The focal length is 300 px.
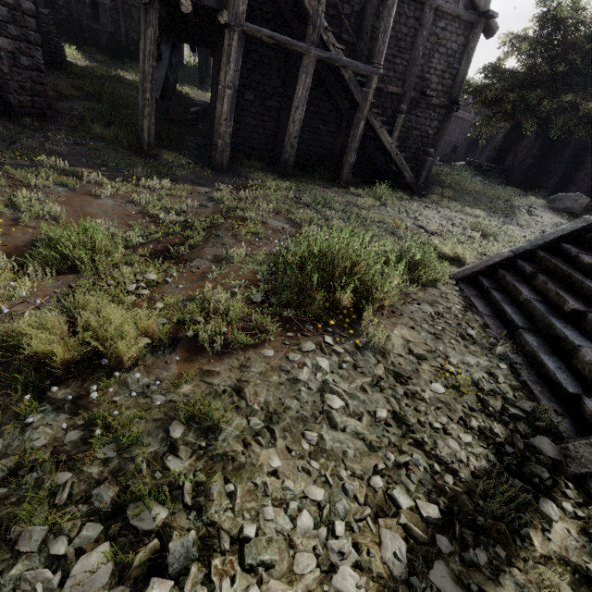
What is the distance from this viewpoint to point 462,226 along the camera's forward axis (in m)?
9.86

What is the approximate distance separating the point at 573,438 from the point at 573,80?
25640 millimetres

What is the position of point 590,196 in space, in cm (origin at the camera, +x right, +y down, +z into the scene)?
(2467, -832, 2478)

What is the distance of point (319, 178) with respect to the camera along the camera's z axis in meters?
12.0

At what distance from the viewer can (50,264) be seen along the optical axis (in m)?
4.21

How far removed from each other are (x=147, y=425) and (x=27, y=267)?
11.9ft

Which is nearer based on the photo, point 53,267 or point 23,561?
point 23,561

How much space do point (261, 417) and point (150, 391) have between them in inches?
35.6

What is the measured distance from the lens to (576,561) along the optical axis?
1931mm

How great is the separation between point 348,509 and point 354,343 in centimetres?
174

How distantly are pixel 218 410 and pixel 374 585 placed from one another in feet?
4.70

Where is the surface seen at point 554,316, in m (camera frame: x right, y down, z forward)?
(3.45, 0.28, 3.96)

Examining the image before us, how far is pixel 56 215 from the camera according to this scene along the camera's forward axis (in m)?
5.57

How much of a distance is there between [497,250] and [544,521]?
7.47m

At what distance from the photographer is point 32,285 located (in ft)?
12.6

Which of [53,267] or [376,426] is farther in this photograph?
[53,267]

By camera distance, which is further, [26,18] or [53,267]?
[26,18]

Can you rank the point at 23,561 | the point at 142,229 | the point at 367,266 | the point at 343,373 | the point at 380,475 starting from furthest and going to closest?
the point at 142,229 > the point at 367,266 > the point at 343,373 > the point at 380,475 > the point at 23,561

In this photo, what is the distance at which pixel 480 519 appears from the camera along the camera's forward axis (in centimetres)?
199

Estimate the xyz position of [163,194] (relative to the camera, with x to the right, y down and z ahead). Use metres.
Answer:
(-3.36, -2.57, 7.50)

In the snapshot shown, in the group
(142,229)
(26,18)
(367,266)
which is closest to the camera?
(367,266)

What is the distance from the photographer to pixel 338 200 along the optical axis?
9.10m

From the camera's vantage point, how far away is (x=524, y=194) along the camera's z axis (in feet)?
67.0
